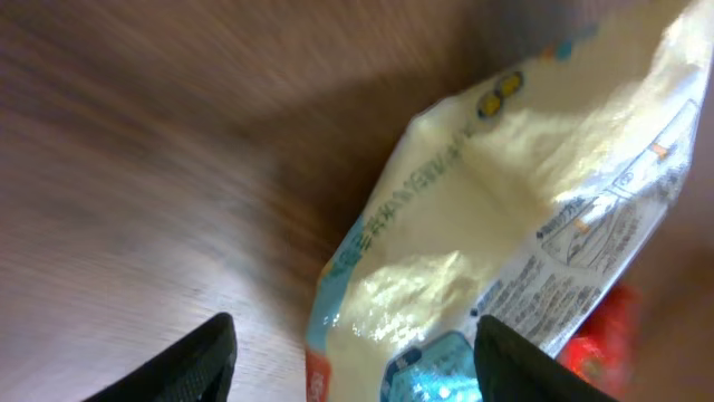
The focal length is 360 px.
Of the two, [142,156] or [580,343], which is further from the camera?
[580,343]

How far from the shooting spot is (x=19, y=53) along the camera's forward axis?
7.9 cm

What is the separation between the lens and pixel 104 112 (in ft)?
0.301

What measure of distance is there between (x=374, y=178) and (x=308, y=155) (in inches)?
1.31

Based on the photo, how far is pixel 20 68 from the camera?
80 mm

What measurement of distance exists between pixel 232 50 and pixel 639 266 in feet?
1.807

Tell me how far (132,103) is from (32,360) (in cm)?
8.4

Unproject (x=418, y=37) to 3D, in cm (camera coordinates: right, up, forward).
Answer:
(2.4, 6.0, 13.4)

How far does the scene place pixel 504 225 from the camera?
12.1 centimetres

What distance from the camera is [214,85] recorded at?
104 mm

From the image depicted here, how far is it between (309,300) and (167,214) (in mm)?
74

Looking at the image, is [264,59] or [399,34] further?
[399,34]

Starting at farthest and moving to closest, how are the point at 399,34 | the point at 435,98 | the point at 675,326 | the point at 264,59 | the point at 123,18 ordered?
the point at 675,326, the point at 435,98, the point at 399,34, the point at 264,59, the point at 123,18

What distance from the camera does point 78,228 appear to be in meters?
0.100

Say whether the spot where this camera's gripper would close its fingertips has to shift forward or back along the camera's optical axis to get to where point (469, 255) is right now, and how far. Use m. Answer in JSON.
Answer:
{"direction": "forward", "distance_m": 0.021}

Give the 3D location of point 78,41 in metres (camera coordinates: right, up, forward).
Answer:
(-0.064, 0.037, 0.084)

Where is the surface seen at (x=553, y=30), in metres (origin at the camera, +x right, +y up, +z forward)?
(0.098, 0.082, 0.175)

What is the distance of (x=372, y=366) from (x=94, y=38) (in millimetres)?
115

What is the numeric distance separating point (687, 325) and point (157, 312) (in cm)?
84.0

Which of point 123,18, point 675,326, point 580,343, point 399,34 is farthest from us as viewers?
point 675,326

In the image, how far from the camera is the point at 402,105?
0.143 metres

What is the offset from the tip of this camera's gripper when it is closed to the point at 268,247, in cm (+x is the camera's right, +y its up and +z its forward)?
(-3.2, 1.7, 4.2)

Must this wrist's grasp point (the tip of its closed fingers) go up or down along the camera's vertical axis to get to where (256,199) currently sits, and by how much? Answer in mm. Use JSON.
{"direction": "up", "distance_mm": 35}

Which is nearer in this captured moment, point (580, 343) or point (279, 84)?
point (279, 84)

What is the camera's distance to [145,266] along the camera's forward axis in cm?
11.4

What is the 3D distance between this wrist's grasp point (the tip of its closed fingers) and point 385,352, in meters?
0.022

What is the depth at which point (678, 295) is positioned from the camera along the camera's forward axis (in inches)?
25.19
